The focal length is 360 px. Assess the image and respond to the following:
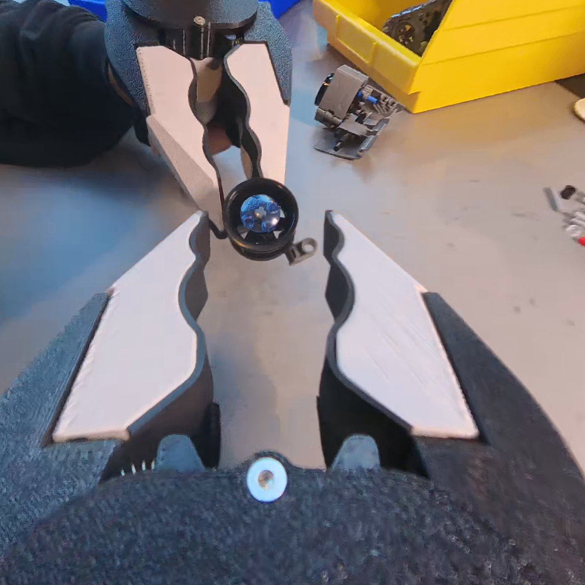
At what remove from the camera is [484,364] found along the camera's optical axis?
0.079 m

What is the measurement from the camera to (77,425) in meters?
0.063

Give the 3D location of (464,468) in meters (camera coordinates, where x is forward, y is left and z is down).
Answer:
(0.063, -0.027, 0.027)

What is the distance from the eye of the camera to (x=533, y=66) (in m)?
0.336

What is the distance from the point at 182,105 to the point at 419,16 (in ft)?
1.125

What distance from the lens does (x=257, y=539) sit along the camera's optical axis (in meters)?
0.050

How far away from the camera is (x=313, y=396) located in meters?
0.187

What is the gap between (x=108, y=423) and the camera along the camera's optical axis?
0.210ft

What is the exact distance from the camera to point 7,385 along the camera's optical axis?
0.601 feet

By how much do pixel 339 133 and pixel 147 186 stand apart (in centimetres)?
16.7

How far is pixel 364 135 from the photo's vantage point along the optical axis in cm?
29.0

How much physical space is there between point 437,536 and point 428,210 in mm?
243

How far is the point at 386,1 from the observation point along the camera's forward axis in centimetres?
40.2

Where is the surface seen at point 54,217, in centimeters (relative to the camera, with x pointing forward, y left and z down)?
(24.6, 17.7, -5.7)

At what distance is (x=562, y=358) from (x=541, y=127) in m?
0.236

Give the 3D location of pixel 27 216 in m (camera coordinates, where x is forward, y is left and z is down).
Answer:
(0.245, 0.198, -0.058)

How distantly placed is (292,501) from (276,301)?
16.4cm

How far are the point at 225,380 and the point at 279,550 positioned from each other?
5.72 inches
